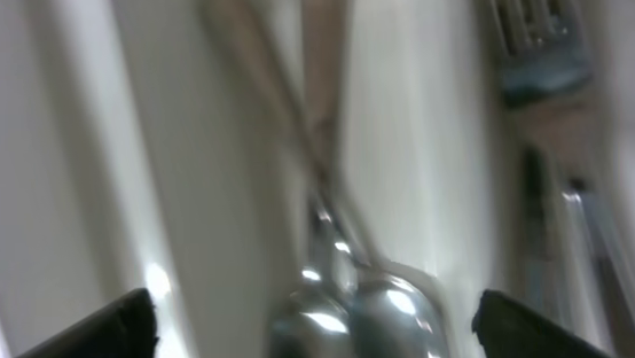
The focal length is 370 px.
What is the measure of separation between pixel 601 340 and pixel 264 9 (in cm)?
18.2

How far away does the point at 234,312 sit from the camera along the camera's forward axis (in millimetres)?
173

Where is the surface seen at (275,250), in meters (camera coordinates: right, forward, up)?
(-0.019, 0.171, -0.033)

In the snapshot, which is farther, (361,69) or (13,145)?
(13,145)

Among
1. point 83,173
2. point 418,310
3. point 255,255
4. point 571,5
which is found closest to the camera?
point 571,5

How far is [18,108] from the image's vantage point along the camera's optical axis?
0.175 metres

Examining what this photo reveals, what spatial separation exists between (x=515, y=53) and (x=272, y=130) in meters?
0.096

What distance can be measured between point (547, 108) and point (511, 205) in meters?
0.036

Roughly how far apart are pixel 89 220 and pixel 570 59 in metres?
0.228

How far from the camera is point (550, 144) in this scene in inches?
5.09

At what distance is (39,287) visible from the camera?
0.174 m

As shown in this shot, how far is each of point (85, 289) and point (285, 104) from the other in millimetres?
143

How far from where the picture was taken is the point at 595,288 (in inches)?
5.36

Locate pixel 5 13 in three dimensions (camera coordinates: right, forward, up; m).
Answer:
(-0.148, 0.172, 0.079)

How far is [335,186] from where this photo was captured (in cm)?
15.9

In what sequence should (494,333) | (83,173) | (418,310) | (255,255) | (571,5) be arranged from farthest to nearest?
(83,173), (255,255), (418,310), (571,5), (494,333)

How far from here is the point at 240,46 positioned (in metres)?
0.157

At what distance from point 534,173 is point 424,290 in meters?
0.062

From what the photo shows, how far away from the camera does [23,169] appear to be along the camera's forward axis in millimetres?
175

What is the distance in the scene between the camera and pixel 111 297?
200 millimetres

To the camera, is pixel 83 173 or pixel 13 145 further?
pixel 83 173

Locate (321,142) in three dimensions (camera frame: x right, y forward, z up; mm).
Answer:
(2, 157, 15)
